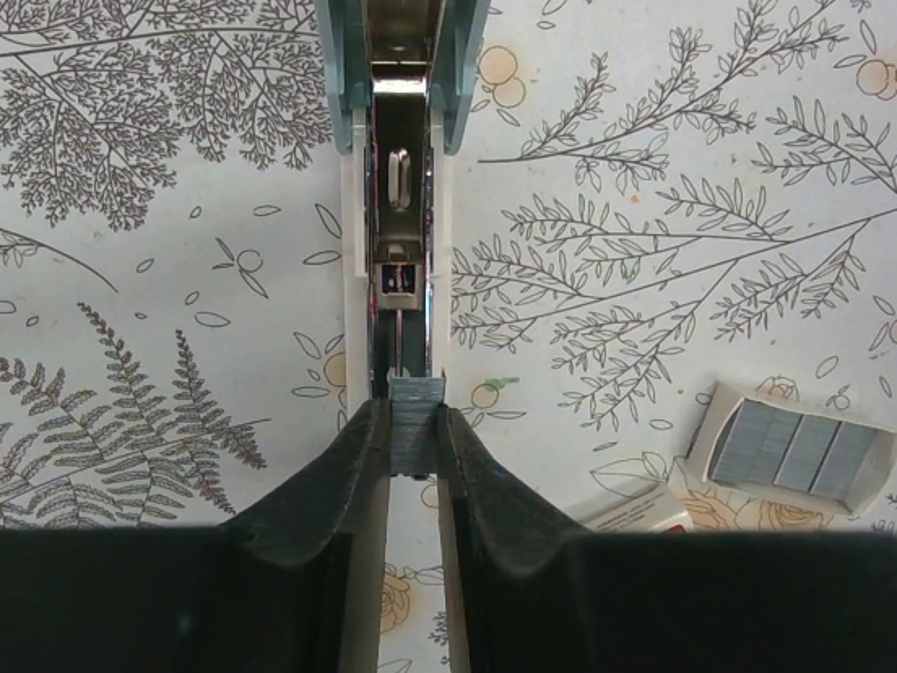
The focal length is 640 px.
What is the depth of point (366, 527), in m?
0.08
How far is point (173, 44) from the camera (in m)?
0.16
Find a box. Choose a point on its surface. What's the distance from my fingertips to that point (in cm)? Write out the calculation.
Where the fingertips would meet: pixel (413, 419), depth ≈ 14.9 cm
Box: pixel (777, 449), depth ≈ 19.4 cm
Ahead = object depth - fingertip depth = 19.4 - 14.9 = 4.5 cm
Right of the fingertips ≈ 11.1 cm
Down from the fingertips ≈ 1.5 cm
Total distance = √(ahead² + right² + down²) = √(4.5² + 11.1² + 1.5²) = 12.1 cm
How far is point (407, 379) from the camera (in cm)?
15.5
